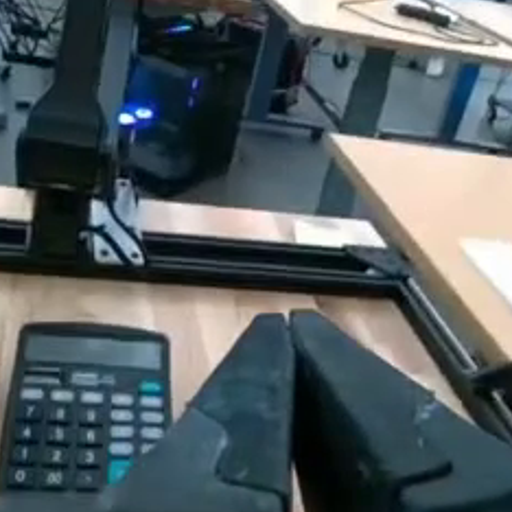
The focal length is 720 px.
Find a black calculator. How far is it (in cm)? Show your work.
Position in the image: (88, 419)
Edges: (7, 408), (169, 408)
Apparent size = 169 - 7 = 162 px
Physical size ~ 11.5 cm
Depth = focal length * physical size / apparent size = 720 * 11.5 / 162 = 51.1 cm
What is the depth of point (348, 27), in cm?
217.2
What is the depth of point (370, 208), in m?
1.041
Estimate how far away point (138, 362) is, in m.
0.556
